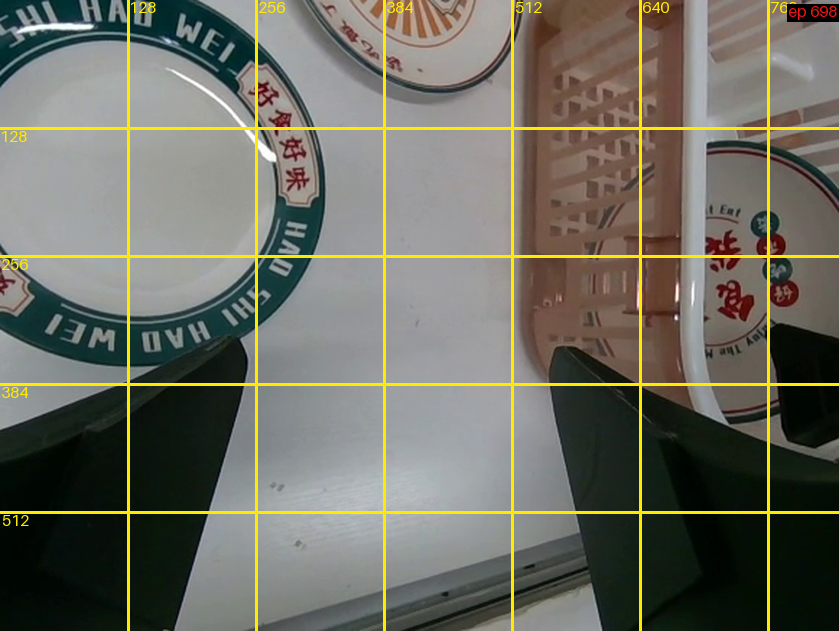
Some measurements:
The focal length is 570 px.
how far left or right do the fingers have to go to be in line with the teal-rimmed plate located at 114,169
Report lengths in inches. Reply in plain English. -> About 6.1 inches left, I think.
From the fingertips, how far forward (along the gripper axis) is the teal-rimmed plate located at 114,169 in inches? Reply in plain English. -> Approximately 6.0 inches.
